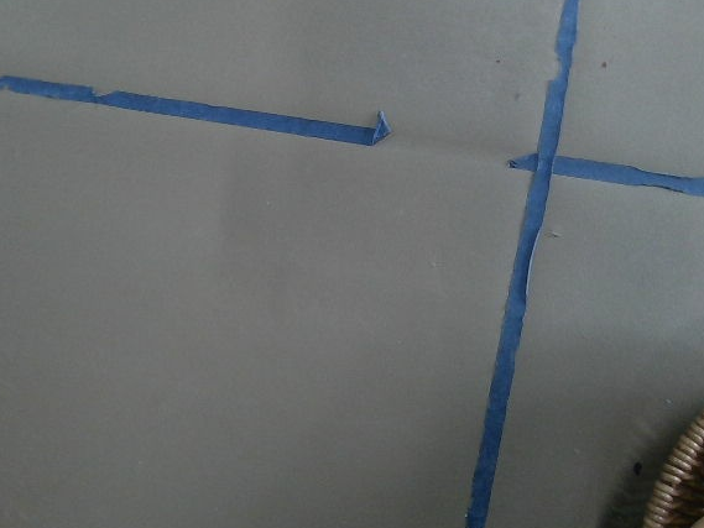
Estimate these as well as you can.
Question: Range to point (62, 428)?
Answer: 335mm

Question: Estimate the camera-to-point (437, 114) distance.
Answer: 317mm

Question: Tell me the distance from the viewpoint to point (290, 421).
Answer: 317mm

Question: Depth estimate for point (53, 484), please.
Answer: 333mm

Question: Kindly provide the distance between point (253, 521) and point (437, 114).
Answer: 247mm

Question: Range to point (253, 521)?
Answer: 316mm

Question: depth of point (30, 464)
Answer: 336mm

